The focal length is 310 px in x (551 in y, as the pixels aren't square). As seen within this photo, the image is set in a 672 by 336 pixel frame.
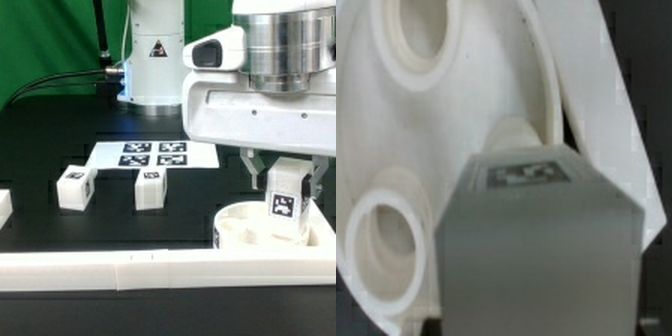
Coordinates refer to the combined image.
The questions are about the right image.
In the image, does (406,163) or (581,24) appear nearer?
(581,24)

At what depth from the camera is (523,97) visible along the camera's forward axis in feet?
0.471

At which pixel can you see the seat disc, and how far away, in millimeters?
[377,140], 144 millimeters

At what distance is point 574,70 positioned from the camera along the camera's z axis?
122mm

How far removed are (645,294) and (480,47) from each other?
0.388 ft

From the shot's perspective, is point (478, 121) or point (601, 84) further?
point (478, 121)

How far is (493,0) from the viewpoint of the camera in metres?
0.136

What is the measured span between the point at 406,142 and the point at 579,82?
8.0 centimetres

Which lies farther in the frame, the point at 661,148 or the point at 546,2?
the point at 661,148

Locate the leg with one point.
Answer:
(542, 276)

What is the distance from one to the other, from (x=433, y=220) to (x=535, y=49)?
0.067 m

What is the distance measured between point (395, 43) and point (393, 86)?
0.015m

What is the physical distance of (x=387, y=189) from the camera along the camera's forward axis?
131mm

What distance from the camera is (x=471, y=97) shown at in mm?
143

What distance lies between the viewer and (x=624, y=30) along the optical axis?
148 mm

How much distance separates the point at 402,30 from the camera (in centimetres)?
13.7

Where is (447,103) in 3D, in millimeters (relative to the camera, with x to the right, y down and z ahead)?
(-26, -17, 143)

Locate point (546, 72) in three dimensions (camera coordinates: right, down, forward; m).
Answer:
(0.017, -0.021, 0.123)

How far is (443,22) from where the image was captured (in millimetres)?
137
